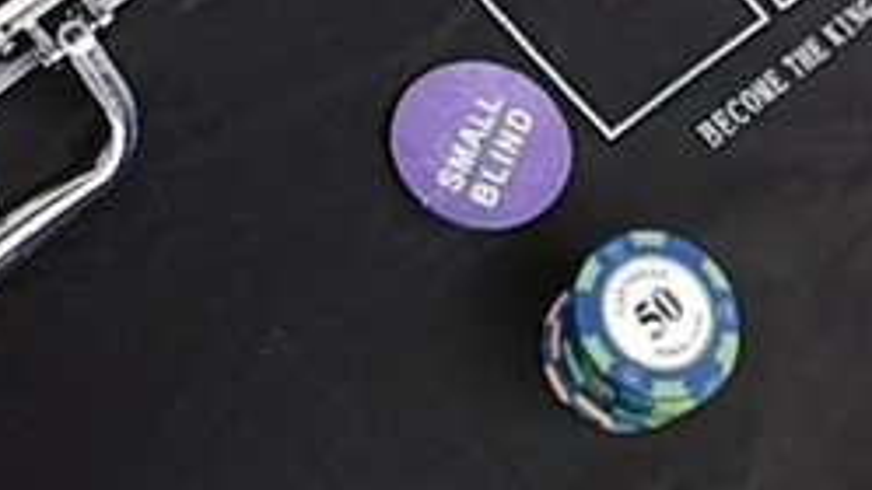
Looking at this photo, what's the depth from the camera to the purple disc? 30.3 cm
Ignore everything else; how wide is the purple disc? 4.5 cm
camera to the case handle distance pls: 25.0 cm
